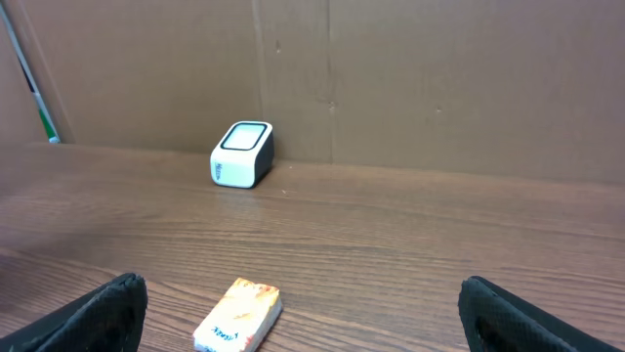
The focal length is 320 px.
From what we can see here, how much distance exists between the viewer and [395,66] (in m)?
0.542

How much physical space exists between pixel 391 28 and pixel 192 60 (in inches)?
16.00

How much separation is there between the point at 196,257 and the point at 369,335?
9.08 inches

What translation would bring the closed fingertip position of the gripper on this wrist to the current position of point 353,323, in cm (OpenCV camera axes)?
(4.1, 10.6, 20.5)

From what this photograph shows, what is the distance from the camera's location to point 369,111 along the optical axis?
0.589 meters

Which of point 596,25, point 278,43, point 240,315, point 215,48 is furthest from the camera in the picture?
point 215,48

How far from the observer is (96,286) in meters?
0.361

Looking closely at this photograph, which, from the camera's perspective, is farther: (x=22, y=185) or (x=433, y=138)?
(x=22, y=185)

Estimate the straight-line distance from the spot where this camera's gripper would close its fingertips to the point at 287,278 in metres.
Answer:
0.278

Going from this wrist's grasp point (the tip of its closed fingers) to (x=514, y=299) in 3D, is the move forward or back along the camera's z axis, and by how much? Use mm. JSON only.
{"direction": "back", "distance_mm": 20}

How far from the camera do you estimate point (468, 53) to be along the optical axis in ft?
1.645

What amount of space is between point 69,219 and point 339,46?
0.530 metres

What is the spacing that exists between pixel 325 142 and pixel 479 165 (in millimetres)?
289

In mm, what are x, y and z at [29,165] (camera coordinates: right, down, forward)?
(-656, -21, 734)

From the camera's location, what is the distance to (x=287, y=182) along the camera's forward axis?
583mm

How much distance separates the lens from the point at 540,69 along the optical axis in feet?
1.578

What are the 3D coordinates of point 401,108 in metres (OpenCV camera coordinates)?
(0.166, -0.120, 0.569)

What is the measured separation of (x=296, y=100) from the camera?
62.5 cm

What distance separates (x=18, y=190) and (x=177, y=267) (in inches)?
18.67

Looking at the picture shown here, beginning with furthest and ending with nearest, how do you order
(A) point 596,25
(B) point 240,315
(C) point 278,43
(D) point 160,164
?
(D) point 160,164 > (C) point 278,43 > (A) point 596,25 > (B) point 240,315

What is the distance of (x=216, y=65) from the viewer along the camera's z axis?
64.9 cm

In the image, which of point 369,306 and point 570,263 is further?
point 570,263

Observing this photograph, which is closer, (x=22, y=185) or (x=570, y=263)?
(x=570, y=263)

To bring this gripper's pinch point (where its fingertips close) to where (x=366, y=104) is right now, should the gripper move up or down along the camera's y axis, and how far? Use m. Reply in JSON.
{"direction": "up", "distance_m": 0.165}

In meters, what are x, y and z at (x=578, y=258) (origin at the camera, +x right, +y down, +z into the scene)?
(0.312, 0.097, 0.363)

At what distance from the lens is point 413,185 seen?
54.6 cm

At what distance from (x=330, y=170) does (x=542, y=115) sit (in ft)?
1.194
